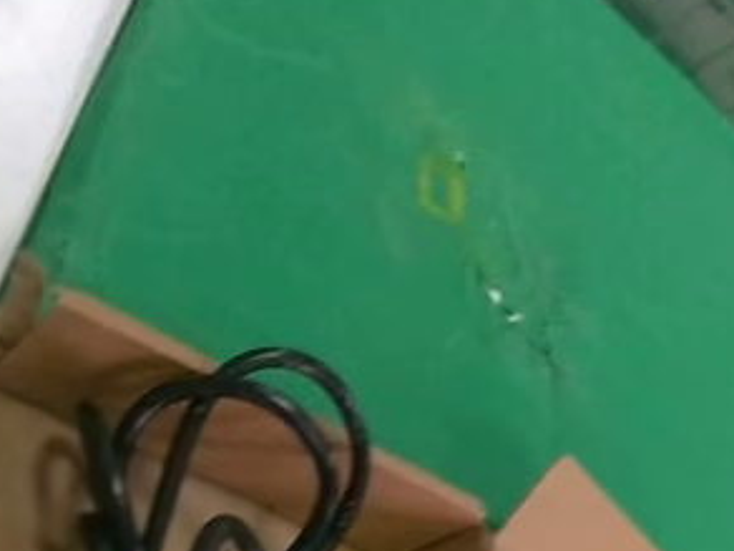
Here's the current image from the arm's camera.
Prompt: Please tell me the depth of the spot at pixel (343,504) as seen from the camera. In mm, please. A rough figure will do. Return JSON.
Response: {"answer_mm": 303}

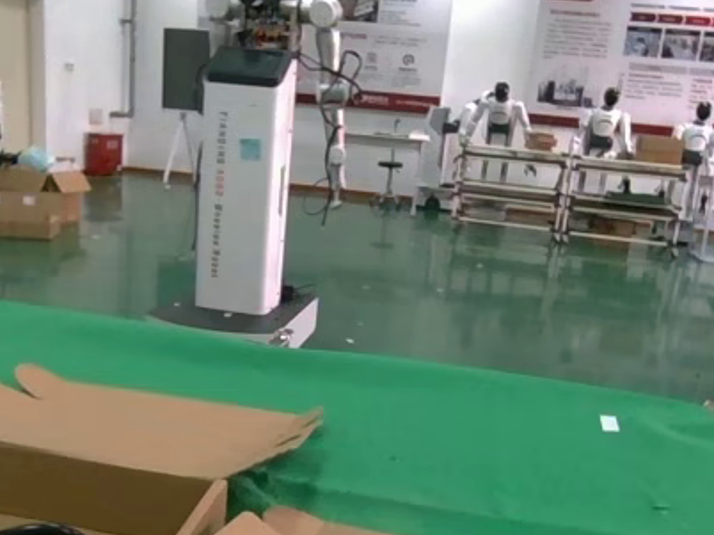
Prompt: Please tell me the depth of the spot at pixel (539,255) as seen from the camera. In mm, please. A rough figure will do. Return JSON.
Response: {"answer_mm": 5361}

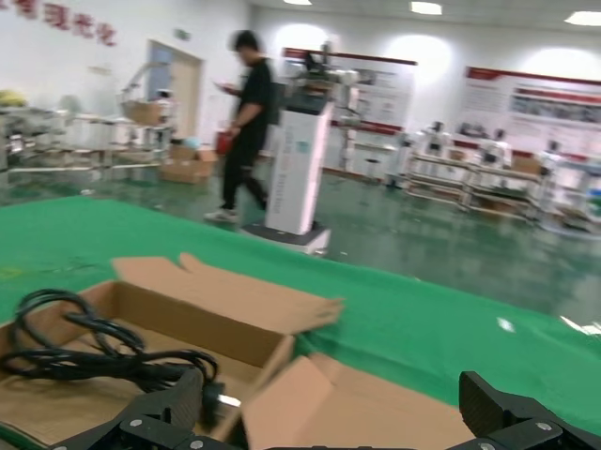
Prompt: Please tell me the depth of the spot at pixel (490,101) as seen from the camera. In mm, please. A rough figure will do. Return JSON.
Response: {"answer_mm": 5968}

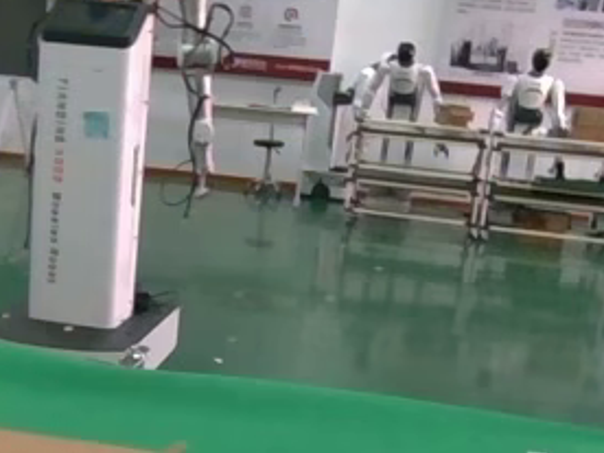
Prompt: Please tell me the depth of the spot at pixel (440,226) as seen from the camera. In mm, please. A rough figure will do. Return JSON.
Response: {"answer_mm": 6184}

